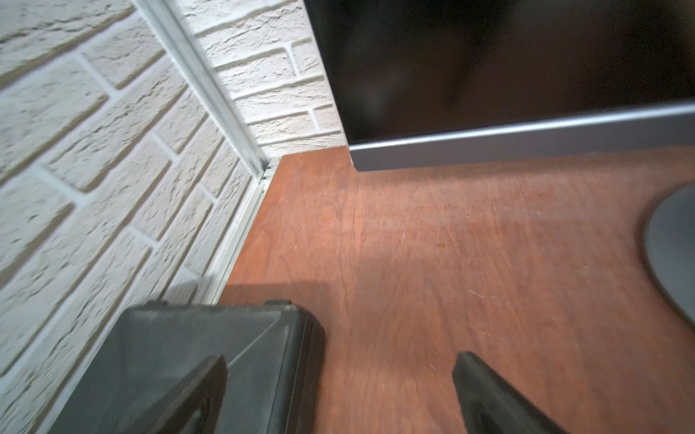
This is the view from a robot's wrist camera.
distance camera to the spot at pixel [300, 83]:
39.6 centimeters
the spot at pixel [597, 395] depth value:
17.2 centimeters
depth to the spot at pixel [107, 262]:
27.5 centimeters
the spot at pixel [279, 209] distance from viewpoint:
39.9 centimeters
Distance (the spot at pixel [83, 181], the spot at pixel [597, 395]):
48.7 centimeters
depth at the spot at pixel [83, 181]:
25.5 centimeters
